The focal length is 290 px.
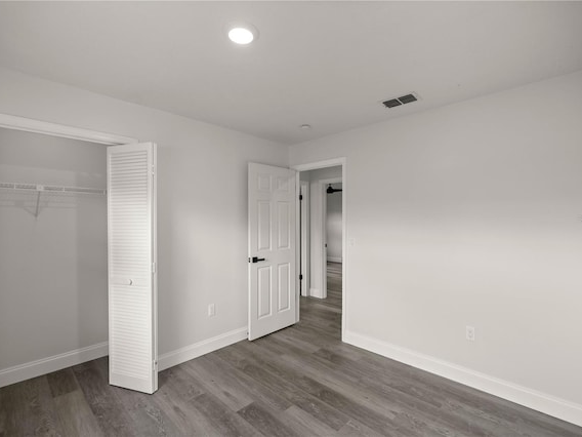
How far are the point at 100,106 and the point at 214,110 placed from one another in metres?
0.99

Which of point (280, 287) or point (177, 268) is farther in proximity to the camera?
point (280, 287)

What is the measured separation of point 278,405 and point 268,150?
2.96m

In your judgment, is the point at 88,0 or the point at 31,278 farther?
the point at 31,278

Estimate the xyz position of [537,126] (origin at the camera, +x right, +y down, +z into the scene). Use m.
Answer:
(1.97, -0.73, 2.33)

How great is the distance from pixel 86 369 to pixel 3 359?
2.18 feet

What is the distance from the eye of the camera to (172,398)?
2380mm

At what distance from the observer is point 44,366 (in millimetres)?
2727

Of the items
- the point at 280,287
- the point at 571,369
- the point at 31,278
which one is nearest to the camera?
the point at 571,369

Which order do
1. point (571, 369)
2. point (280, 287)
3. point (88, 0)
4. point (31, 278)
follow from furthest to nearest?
point (280, 287) > point (31, 278) > point (571, 369) > point (88, 0)

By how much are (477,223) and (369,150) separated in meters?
1.37

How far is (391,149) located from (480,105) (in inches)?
34.0

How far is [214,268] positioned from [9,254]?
1880 mm

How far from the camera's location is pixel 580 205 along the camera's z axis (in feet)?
7.09

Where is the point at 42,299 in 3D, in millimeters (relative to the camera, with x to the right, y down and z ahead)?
(-2465, 797, 2798)

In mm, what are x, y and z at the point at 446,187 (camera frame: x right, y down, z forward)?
(1501, -303, 2810)

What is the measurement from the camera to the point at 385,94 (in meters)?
2.54

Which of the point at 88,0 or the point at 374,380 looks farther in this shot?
the point at 374,380

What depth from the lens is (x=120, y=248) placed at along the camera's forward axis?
254 cm

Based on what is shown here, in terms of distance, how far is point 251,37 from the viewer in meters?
1.71

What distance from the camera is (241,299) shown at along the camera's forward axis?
11.9 ft

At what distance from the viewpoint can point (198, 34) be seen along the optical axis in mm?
1687

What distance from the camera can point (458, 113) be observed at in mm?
2720
